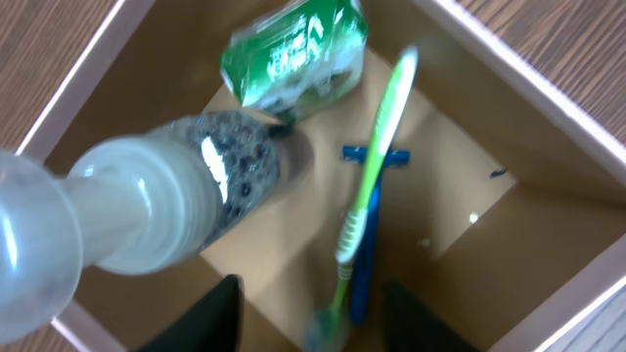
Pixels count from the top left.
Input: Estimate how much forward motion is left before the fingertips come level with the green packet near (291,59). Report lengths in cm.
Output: The green packet near (291,59) lies ahead of the gripper tips, along the gripper axis, by 5 cm.
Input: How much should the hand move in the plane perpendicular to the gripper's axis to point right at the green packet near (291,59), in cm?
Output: To aim the arm at the green packet near (291,59), jog it 1 cm left and 6 cm up.
